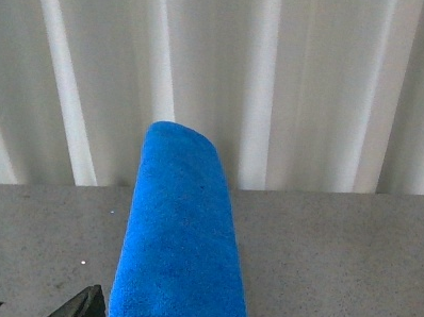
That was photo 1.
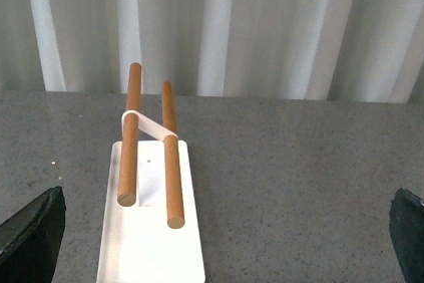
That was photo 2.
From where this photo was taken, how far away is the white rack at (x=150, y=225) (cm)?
45.7 cm.
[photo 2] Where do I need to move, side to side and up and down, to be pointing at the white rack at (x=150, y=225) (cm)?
Left: 5.0 cm / down: 26.3 cm.
